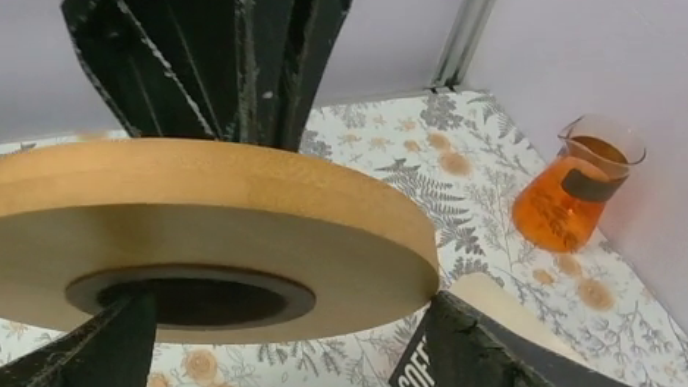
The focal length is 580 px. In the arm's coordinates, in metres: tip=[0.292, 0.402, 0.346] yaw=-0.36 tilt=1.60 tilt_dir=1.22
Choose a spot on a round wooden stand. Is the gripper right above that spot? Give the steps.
Round wooden stand: at (255, 244)
Spot straight below the gripper: (288, 305)
Error right in the picture ≈ -0.012 m
Error up in the picture ≈ -0.013 m, ignoring height (the point only appears above the landing spot because of the viewpoint)
Picture right, in the arm's axes = (cos(yaw), sin(yaw)) = (cos(-0.36), sin(-0.36)) = (0.936, -0.352)
Picture up, in the arm's axes = (-sin(yaw), cos(yaw)) = (0.352, 0.936)
Move = error right × picture right + error up × picture up = -0.012 × (0.936, -0.352) + (-0.013) × (0.352, 0.936) = (-0.016, -0.008) m
Target = tip + move = (0.292, 0.402) + (-0.016, -0.008) = (0.276, 0.394) m
Distance to move = √((-0.016)² + (-0.008)²) = 0.018 m
Lined up (within 0.02 m)? 0.018 < 0.02, so yes
